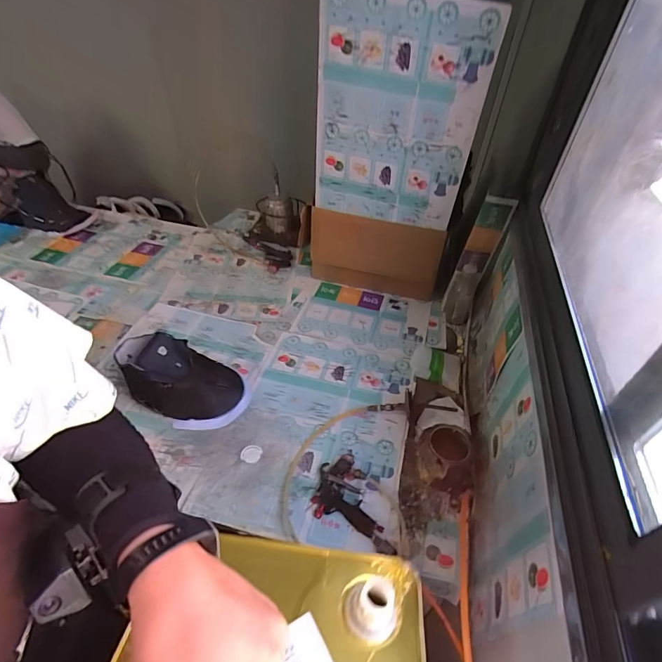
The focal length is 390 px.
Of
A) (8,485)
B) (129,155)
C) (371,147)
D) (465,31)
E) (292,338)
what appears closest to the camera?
(8,485)

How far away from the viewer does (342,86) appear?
3.057 ft

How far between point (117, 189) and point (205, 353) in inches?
53.56

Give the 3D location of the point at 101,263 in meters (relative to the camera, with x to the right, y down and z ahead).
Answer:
(-0.757, -0.223, 1.386)

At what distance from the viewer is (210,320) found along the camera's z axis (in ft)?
3.837

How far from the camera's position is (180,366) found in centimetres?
90.1

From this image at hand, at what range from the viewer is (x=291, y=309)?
122.8 cm

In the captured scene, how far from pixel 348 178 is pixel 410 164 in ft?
0.572

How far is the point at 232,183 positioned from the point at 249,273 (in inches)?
14.44

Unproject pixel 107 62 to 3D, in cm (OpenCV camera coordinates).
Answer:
(-64.4, -78.1, 122.7)

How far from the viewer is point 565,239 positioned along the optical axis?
675 mm

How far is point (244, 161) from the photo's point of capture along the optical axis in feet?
4.342

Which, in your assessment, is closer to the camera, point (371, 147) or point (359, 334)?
point (371, 147)

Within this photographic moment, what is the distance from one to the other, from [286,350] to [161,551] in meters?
0.837

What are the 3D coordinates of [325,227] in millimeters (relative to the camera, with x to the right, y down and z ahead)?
(-11, -311, 1203)

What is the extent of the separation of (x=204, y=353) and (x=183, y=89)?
71.9 cm

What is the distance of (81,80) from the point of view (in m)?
1.359

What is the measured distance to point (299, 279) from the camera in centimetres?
134.3

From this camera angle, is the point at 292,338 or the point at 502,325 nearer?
the point at 502,325

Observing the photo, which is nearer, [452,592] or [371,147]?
[452,592]

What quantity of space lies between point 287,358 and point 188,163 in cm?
84.9

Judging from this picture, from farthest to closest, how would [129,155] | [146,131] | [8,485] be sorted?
[129,155] → [146,131] → [8,485]

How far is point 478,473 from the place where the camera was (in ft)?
2.497
